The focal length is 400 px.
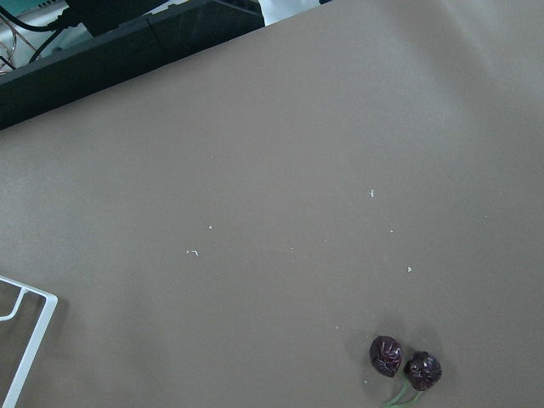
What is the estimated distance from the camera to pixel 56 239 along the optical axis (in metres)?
0.363

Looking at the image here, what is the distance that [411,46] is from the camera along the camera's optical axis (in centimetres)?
38.4

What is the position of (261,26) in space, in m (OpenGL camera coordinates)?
(-0.012, 0.187, -0.411)

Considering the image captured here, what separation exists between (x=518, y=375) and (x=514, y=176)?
0.162 m

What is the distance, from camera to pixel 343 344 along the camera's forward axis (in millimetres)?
318

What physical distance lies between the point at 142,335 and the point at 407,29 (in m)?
0.378

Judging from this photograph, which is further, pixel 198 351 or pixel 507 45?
pixel 507 45

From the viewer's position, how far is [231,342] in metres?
0.326

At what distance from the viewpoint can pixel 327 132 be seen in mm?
368

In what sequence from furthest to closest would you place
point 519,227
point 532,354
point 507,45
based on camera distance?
point 507,45 > point 519,227 > point 532,354

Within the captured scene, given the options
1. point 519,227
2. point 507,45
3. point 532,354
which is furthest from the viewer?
point 507,45

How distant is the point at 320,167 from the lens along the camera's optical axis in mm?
359

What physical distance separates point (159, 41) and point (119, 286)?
23.2 centimetres

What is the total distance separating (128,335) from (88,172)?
158mm

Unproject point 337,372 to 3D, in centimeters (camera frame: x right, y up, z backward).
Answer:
(5.2, -13.2, -31.3)

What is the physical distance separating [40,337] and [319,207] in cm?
26.5

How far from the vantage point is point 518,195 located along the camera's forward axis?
0.337 m

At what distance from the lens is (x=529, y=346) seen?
306 millimetres

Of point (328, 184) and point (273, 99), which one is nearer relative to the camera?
point (328, 184)

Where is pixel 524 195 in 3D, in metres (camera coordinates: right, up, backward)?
(0.215, 0.010, -0.337)

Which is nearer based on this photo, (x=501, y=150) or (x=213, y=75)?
(x=501, y=150)

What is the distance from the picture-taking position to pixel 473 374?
304 millimetres

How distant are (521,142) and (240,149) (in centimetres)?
25.2
